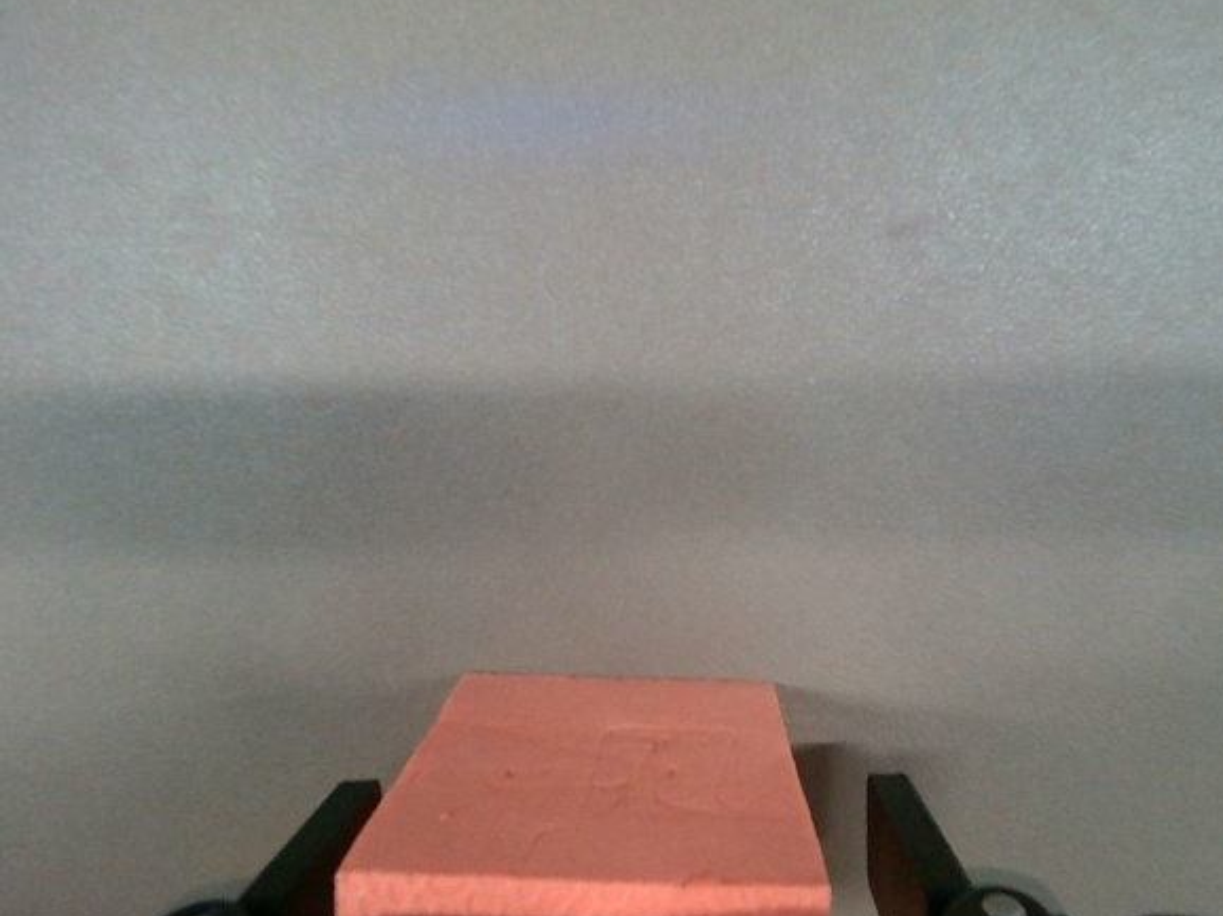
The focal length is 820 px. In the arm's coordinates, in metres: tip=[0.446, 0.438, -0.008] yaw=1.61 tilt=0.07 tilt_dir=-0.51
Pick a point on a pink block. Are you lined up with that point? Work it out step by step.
Pink block: at (585, 834)
Going straight down, the gripper lands at: (628, 787)
Gap right in the picture ≈ -0.001 m
Gap up in the picture ≈ 0.023 m (measured in the arm's xy plane; from this camera angle, the point appears below the landing spot)
Picture right, in the arm's axes = (cos(yaw), sin(yaw)) = (cos(1.61), sin(1.61)) = (-0.039, 0.999)
Picture up, in the arm's axes = (-sin(yaw), cos(yaw)) = (-0.999, -0.039)
Move = gap right × picture right + gap up × picture up = -0.001 × (-0.039, 0.999) + 0.023 × (-0.999, -0.039) = (-0.023, -0.002) m
New position = tip + move = (0.446, 0.438) + (-0.023, -0.002) = (0.423, 0.436) m
Length of the move = √((-0.023)² + (-0.002)²) = 0.023 m
Lined up (within 0.02 m)? 0.023 ≥ 0.02, so no
